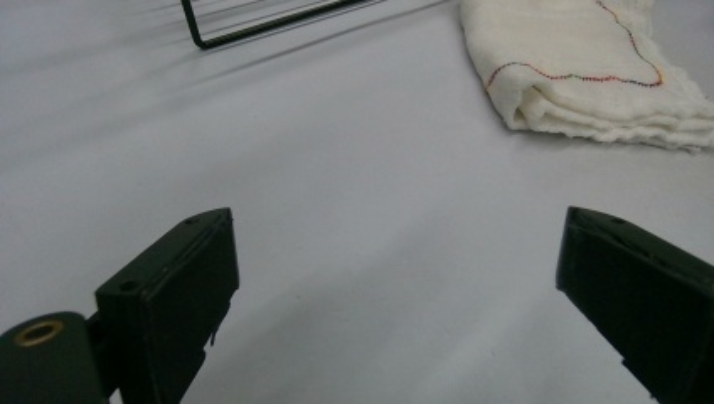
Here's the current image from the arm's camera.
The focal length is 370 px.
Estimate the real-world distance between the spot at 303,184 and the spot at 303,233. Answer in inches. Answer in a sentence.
The Euclidean distance from the spot at 303,184 to the spot at 303,233 measures 1.0 in.
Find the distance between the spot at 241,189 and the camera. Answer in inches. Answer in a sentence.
Seen from the camera, the spot at 241,189 lies at a depth of 6.2 in.
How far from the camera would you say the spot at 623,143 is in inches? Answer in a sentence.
Measured from the camera, the spot at 623,143 is 8.0 in away.
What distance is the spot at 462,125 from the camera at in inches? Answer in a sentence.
The distance from the camera to the spot at 462,125 is 7.7 in.
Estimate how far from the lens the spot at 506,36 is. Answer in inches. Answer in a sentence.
The distance from the camera to the spot at 506,36 comes out to 8.6 in.
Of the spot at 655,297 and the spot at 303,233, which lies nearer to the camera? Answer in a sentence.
Checking the spot at 655,297 against the spot at 303,233, the one with less depth is the spot at 655,297.
